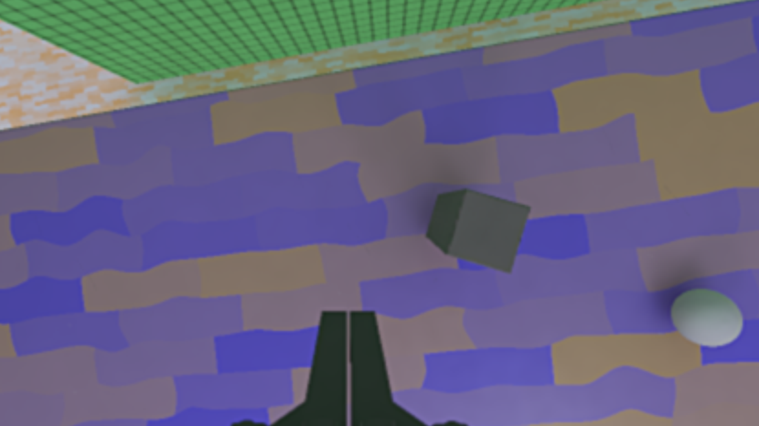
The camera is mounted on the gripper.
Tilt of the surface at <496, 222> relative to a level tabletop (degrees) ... 0
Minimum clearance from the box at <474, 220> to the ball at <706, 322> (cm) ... 15.1
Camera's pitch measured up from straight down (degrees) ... 2
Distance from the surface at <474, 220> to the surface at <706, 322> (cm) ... 21.2
